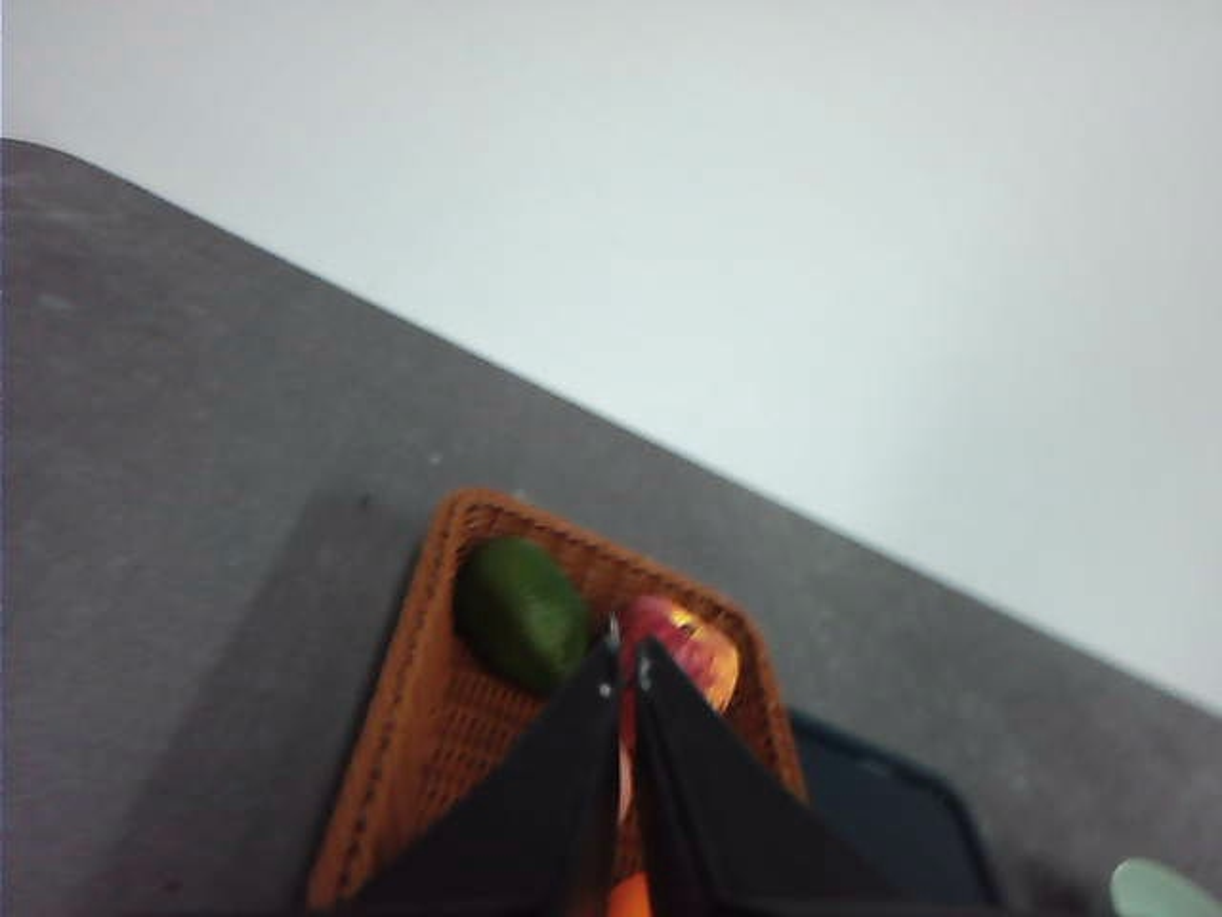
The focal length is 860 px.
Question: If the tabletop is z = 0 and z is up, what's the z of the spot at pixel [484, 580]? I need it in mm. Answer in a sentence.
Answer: Its height is 53 millimetres.

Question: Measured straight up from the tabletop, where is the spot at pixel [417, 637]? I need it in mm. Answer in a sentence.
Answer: Its height is 65 millimetres.

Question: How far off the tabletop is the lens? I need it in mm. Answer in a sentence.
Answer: The camera is at 302 millimetres.

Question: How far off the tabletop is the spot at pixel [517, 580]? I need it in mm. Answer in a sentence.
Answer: Its height is 63 millimetres.

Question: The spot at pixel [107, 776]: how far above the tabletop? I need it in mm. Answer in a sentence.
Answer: It's 0 millimetres up.

